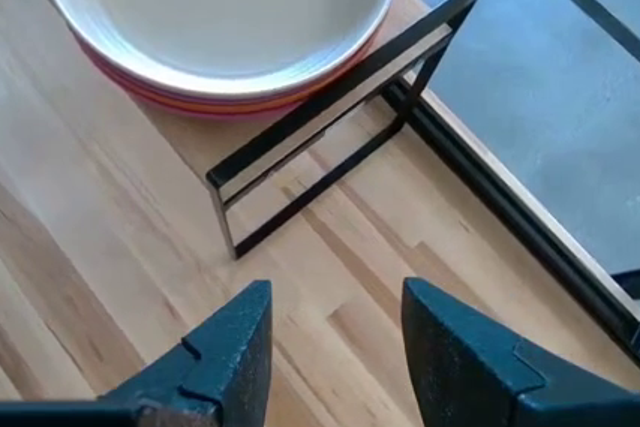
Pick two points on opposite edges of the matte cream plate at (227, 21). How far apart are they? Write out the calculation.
Actual span ~ 16.5 cm
Edge pixels: (68, 22), (379, 22)
Span in the image = 379 - 68 = 311 px
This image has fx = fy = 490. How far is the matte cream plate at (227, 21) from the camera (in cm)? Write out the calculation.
Depth = focal length * actual span / span in the image = 490 * 16.5 / 311 = 26.0 cm
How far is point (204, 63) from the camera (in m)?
0.264
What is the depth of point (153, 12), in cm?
27.7
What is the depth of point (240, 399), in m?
0.067
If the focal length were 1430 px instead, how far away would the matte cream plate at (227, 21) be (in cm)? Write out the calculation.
Depth = focal length * actual span / span in the image = 1430 * 16.5 / 311 = 75.9 cm
